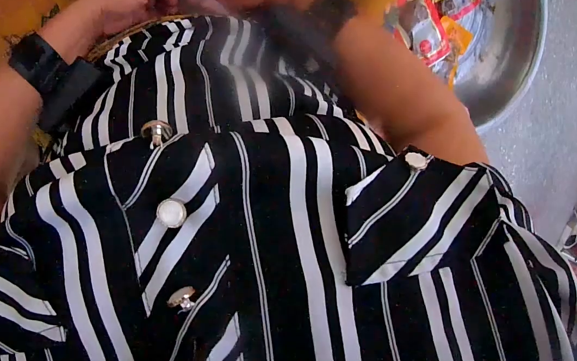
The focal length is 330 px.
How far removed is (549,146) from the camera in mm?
1264

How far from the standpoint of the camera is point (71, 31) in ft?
0.71

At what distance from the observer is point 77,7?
220 mm

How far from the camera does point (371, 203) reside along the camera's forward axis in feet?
0.51

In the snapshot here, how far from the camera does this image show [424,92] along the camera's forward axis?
0.861ft

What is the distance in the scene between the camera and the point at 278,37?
276mm

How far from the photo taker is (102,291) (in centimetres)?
11.5

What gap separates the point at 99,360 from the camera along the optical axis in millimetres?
101

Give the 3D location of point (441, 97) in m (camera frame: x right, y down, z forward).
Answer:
(0.136, -0.067, 0.263)

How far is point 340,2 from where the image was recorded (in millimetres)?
278

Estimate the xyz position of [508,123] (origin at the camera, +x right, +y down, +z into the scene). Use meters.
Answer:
(0.887, -0.182, 1.101)
